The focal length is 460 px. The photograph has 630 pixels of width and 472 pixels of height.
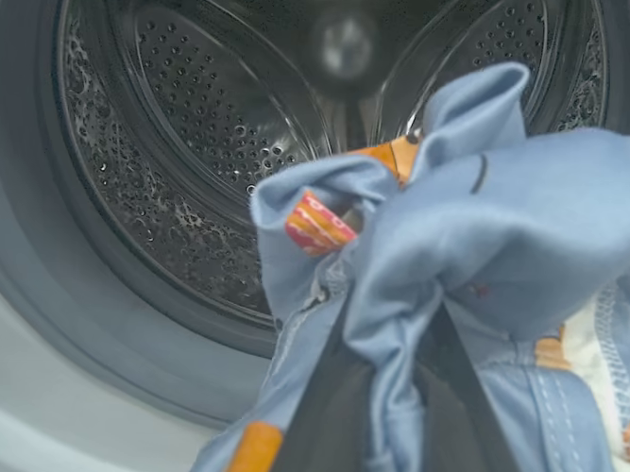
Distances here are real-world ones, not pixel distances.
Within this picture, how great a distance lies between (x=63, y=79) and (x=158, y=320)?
13.2cm

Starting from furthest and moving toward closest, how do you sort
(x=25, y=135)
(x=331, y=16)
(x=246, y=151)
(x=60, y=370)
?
(x=246, y=151) → (x=331, y=16) → (x=60, y=370) → (x=25, y=135)

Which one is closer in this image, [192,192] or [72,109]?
[72,109]

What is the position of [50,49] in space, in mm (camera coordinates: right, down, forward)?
(-110, -79, 215)

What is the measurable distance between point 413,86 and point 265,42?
14.5 centimetres

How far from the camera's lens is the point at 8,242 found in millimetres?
207

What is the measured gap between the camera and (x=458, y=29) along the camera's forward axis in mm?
416

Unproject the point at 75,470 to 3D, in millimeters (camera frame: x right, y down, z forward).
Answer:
(-134, 133, 288)

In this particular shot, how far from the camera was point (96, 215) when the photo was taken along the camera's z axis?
0.28 metres

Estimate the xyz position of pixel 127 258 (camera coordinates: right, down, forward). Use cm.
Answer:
(-10.6, 1.3, 29.1)

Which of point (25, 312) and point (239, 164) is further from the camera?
point (239, 164)

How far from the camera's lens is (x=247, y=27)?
0.44 metres

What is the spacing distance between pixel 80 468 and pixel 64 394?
0.06 m

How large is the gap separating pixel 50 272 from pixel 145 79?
27.7 cm

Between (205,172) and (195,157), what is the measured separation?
1.7cm

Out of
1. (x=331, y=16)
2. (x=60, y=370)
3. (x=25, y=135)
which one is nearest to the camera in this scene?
(x=25, y=135)

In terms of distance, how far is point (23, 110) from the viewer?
205 millimetres

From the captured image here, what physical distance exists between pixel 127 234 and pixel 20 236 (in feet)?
0.32

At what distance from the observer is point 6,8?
0.540 feet

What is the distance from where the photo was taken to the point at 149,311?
0.926ft

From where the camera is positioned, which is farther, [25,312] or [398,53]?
[398,53]

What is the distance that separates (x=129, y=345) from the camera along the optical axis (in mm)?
248

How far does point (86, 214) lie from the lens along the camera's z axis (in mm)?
263
